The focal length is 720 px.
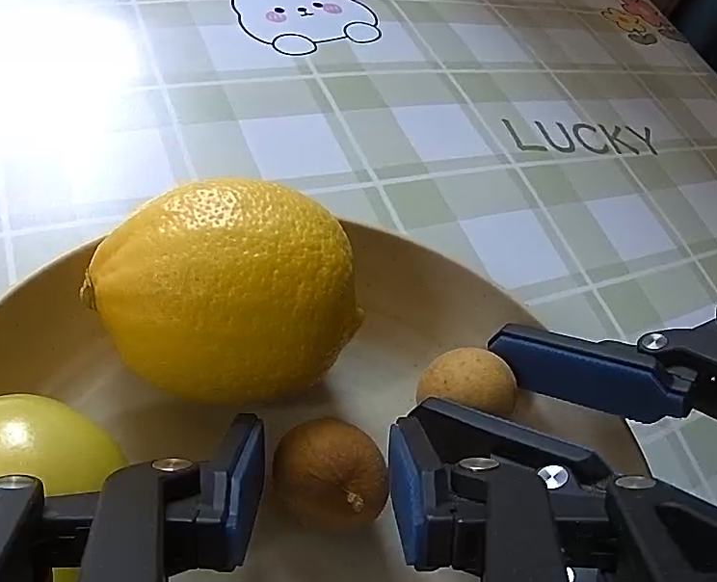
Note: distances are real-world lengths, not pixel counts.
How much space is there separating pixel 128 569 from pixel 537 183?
242 mm

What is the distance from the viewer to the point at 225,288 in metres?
0.15

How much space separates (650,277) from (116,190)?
0.20 metres

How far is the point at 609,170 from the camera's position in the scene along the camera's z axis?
0.30 meters

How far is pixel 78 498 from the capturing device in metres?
0.10

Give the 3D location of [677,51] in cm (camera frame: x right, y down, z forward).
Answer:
(20.6, -15.0, 41.2)

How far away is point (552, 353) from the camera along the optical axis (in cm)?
18.6

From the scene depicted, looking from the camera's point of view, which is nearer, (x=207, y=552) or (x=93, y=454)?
(x=207, y=552)

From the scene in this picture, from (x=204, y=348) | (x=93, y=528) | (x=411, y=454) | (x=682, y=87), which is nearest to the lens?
(x=93, y=528)

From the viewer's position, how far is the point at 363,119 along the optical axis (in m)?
0.28

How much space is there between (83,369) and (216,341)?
0.05 metres

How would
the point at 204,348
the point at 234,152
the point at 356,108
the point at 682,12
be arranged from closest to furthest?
1. the point at 204,348
2. the point at 234,152
3. the point at 356,108
4. the point at 682,12

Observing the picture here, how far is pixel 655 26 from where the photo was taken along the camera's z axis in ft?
1.39

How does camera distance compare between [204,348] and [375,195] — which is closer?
[204,348]

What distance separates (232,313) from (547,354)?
0.282 feet

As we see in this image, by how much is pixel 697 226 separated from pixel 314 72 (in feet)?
0.60

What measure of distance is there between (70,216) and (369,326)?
9.8 cm

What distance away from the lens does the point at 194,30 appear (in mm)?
281

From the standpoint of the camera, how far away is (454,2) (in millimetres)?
360

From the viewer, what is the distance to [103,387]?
0.18 meters

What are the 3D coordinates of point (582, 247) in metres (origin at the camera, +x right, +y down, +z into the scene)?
(0.086, -0.016, 0.269)

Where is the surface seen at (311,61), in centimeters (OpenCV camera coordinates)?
(-1.9, -9.5, 28.9)

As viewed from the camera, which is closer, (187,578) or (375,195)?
(187,578)
